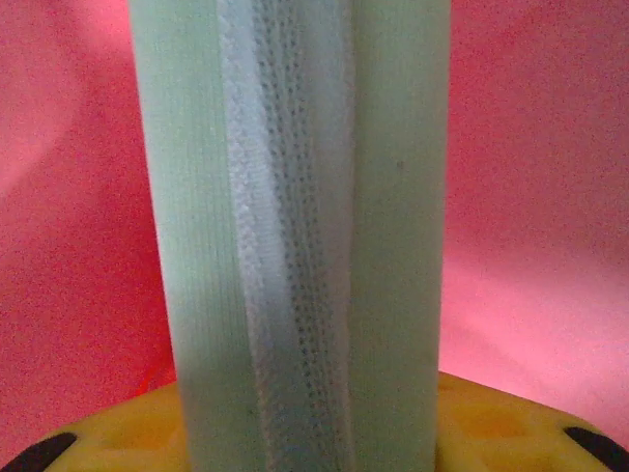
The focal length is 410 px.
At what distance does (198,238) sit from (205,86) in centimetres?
2.0

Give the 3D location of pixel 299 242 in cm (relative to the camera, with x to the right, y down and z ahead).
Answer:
(-0.2, 0.1, 5.3)

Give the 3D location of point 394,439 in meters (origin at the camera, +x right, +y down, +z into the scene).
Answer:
(0.012, 0.031, 0.062)

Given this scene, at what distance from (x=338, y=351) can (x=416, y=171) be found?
0.089 ft

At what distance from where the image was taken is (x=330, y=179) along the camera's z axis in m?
0.053

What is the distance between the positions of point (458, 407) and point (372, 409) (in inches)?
0.78

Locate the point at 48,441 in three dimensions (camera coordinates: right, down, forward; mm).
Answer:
(-41, 32, 62)

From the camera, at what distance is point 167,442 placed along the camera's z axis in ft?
0.206

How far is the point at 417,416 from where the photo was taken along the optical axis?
2.47 inches

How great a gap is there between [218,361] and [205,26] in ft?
0.146

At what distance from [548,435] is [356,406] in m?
0.030

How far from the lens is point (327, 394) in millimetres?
56

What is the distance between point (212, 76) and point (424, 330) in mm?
46

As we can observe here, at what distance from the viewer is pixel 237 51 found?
49mm

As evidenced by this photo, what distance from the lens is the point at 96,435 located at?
6.4 cm

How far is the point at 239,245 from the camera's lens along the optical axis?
0.054m

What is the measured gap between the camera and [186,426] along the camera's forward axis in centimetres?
6.3

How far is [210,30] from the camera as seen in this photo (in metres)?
0.049
